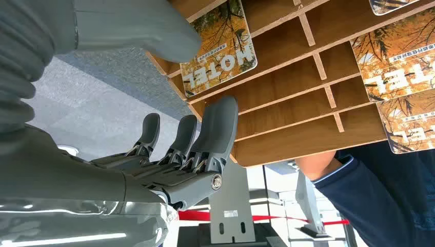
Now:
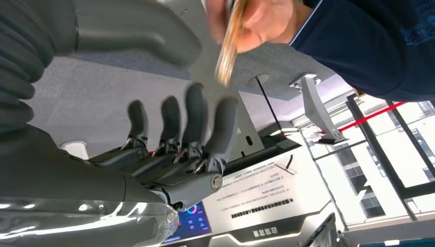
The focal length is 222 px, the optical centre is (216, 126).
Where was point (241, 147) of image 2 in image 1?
[234, 232]
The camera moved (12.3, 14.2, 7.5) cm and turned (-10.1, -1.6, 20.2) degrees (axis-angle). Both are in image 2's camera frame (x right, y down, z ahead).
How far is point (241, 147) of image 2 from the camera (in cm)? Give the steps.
In image 1: (234, 232)
Lens distortion: small
Without the rotation = (234, 232) rotated by (10.1, 1.6, -20.2) degrees = (266, 176)
Shift in y = 176 − 147 = 29 px
Pixels from centre = 176 − 126 = 50 px
Depth = (focal length × move down − pixels from centre × move ahead) / shift = (222 × 14.2 − 50 × 7.5) / 29 = (3152.4 − 375) / 29 = 2777.4 / 29 = 95.8 cm
